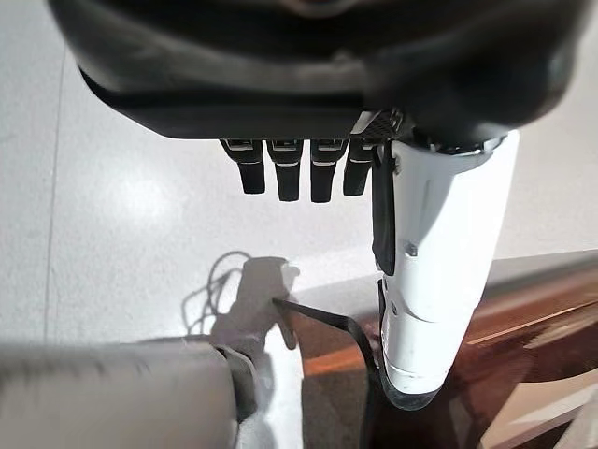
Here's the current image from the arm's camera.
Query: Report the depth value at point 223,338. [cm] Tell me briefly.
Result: 45.7 centimeters.
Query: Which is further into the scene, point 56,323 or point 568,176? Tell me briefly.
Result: It would be point 568,176.
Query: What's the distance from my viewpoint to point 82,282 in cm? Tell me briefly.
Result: Around 45.1 centimeters.
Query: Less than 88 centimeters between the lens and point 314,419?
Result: Yes.
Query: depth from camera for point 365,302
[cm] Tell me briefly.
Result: The depth is 51.6 centimeters.
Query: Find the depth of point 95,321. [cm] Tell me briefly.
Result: Estimated at 43.5 centimeters.
